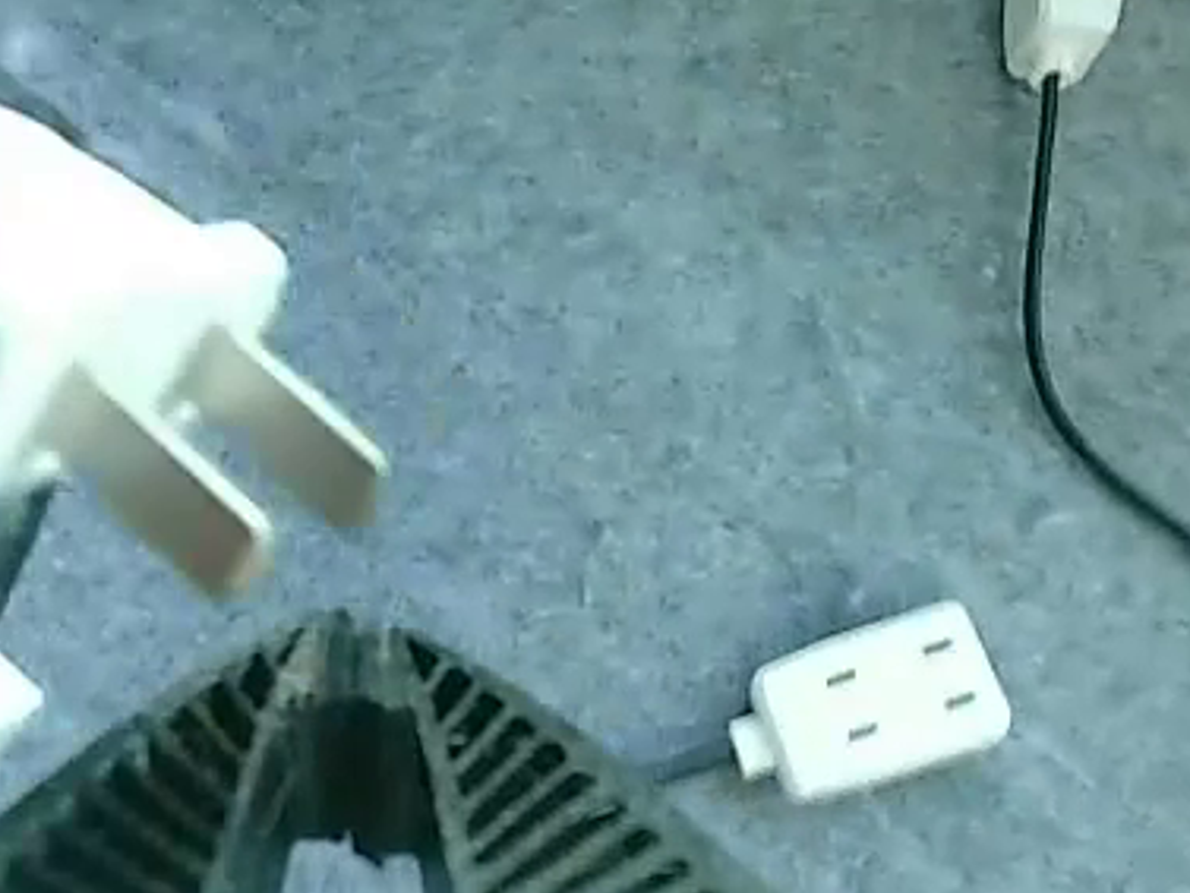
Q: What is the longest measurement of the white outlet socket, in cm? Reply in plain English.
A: Around 5.8 cm, longest side.
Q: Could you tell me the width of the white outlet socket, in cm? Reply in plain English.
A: Roughly 3.2 cm.
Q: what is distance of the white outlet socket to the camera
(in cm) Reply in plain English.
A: It's 30.6 cm away.
